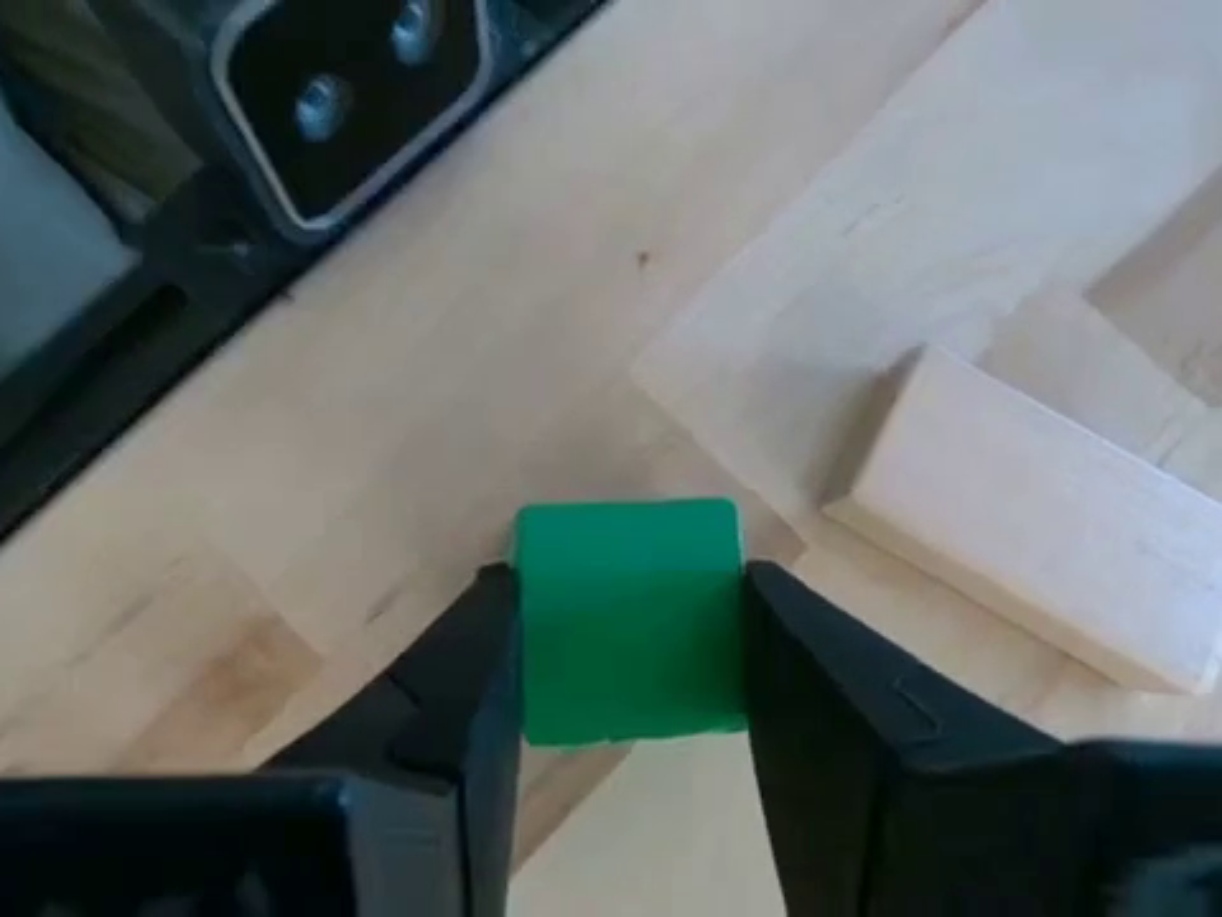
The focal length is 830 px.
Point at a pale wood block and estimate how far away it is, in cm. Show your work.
Location: (996, 495)
Opposite edges: (1007, 617), (1104, 441)
Apparent span = √((1104 − 1007)² + (617 − 441)²) = 201 px
Actual span ≈ 3.2 cm
Distance = focal length × actual span ÷ apparent span = 830 × 3.2 ÷ 201 = 13.2 cm
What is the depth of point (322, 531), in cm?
13.5
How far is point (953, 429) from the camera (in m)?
0.13
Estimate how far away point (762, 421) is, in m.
0.14
